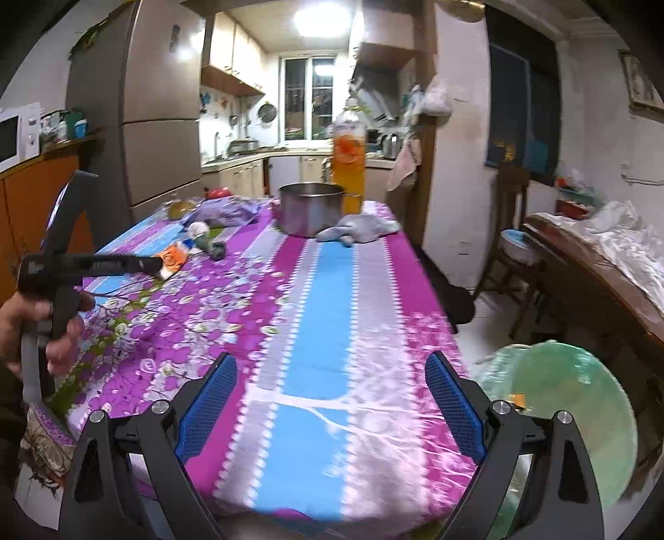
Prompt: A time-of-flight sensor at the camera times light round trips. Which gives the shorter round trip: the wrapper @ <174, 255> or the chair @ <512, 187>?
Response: the wrapper

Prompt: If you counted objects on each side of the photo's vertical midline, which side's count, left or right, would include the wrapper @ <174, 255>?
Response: left

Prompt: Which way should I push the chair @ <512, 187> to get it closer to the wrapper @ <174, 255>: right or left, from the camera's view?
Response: left

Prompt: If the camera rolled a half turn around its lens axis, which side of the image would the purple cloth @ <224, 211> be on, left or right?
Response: right

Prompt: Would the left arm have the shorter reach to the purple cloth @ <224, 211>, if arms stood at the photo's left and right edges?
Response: yes

